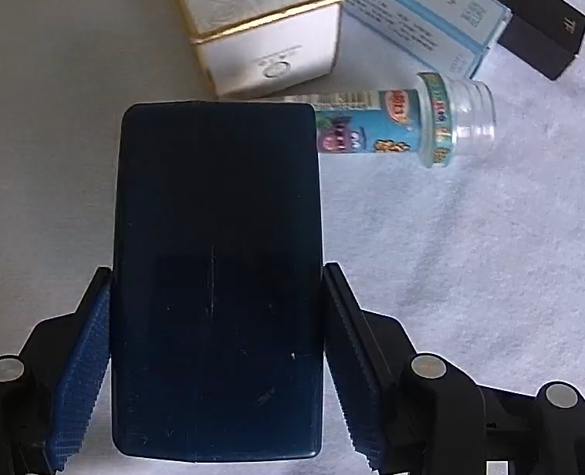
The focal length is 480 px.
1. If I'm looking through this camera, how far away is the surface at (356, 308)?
around 10.3 cm
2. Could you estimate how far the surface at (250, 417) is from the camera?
around 10.6 cm
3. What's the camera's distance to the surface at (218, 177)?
around 11.4 cm
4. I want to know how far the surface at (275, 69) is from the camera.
around 15.6 cm
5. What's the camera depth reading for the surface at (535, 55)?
around 17.6 cm
